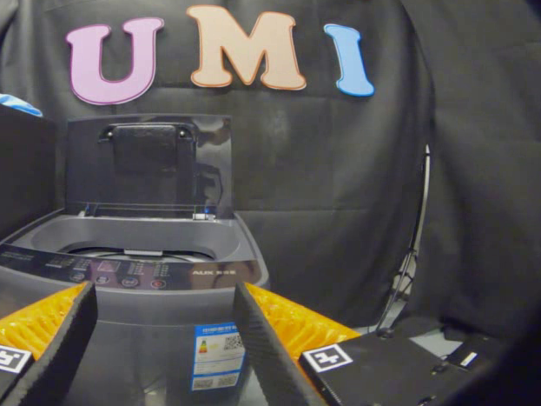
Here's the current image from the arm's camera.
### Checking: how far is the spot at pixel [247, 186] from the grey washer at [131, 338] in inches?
Approximately 21.9 inches

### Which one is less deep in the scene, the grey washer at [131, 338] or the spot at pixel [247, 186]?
The grey washer at [131, 338]

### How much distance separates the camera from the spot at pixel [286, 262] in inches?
Approximately 32.1 inches

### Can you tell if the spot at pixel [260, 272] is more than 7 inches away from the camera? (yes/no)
Yes

